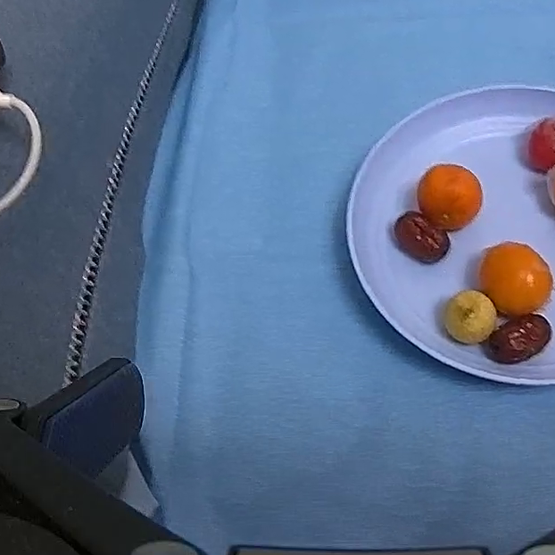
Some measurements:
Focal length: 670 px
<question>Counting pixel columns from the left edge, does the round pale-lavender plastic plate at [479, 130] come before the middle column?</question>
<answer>No.</answer>
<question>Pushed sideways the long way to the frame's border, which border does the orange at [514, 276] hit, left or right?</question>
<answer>Left.</answer>
